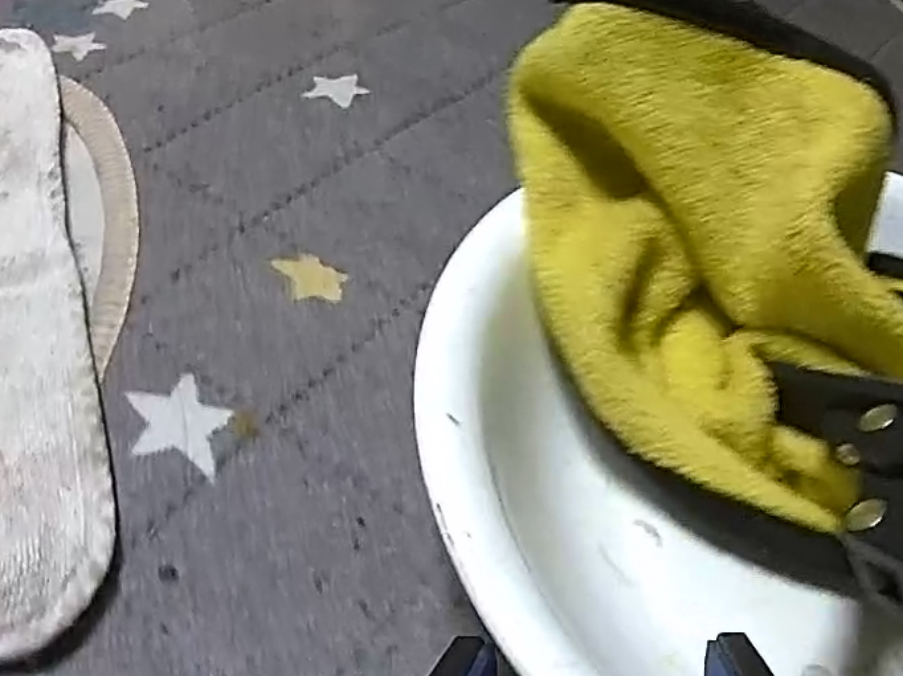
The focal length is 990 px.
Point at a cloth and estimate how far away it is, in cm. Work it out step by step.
Pixel: (705, 150)
Edges: (544, 324), (883, 169)
Size in the image = sqrt((883 - 544)^2 + (324 - 169)^2) = 373 px
Physical size: about 8.7 cm
Depth = focal length * physical size / size in the image = 990 * 8.7 / 373 = 23.1 cm
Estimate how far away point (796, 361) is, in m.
0.218
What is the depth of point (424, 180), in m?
0.297
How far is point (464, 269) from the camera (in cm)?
20.4
